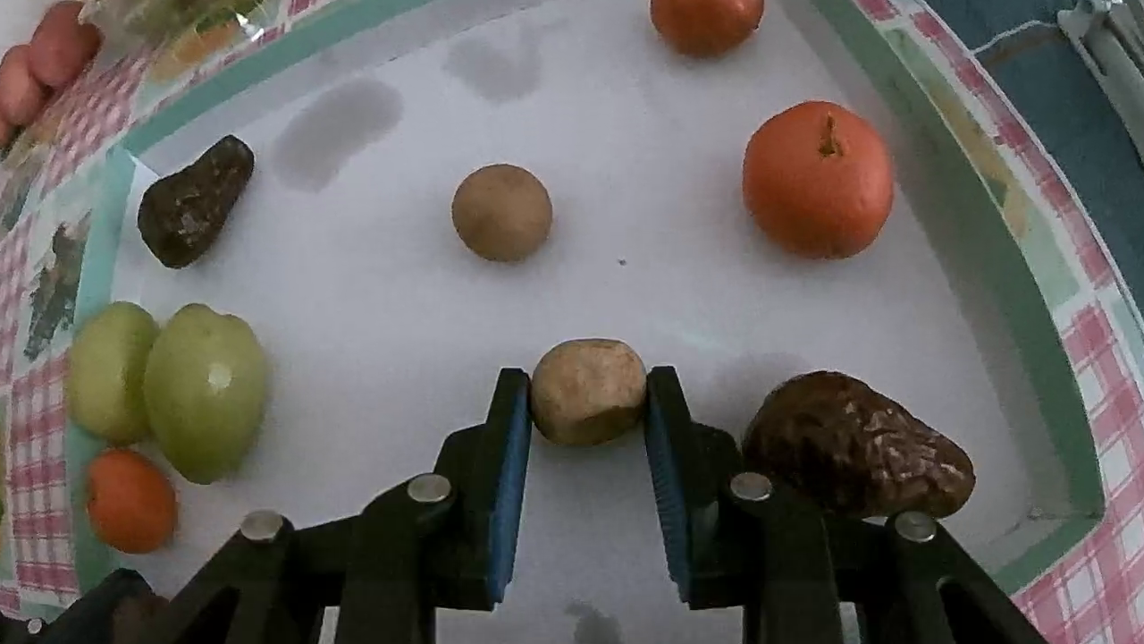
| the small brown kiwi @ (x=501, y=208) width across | 3 centimetres. |
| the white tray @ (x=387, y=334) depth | 15 centimetres. |
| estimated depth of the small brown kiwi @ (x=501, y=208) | 14 centimetres. |
